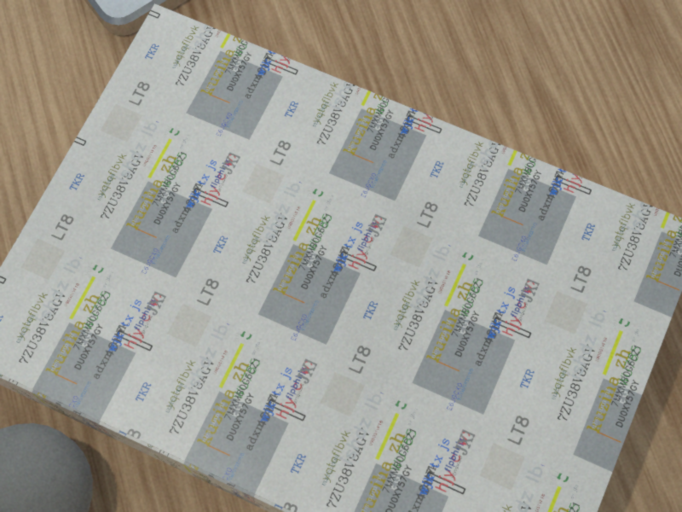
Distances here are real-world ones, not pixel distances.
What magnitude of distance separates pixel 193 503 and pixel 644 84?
0.756 ft

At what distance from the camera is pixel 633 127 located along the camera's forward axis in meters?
0.440

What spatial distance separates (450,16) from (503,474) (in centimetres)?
18.7

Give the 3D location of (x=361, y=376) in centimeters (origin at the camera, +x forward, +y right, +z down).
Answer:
(38.0, 0.7, 4.0)

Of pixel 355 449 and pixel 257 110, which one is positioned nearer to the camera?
pixel 355 449

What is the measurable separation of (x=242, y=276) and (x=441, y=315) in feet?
0.224

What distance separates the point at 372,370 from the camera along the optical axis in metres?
0.380

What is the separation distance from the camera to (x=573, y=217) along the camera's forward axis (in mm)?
397

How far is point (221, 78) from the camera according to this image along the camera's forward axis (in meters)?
0.417

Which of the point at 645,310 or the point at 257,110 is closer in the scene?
the point at 645,310

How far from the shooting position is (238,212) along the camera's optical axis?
399 mm

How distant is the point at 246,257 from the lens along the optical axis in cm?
39.4

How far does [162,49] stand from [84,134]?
4.2 centimetres

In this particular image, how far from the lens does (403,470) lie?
1.212ft

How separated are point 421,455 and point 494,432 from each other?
0.025 metres

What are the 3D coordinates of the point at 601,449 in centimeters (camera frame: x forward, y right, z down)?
(37.1, 8.3, 6.2)

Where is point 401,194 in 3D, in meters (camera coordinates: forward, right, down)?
(0.401, 0.021, -0.021)

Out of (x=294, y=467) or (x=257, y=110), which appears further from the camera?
(x=257, y=110)

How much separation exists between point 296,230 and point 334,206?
0.63 inches

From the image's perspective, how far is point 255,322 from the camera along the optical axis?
1.268 ft

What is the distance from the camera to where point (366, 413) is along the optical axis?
376mm
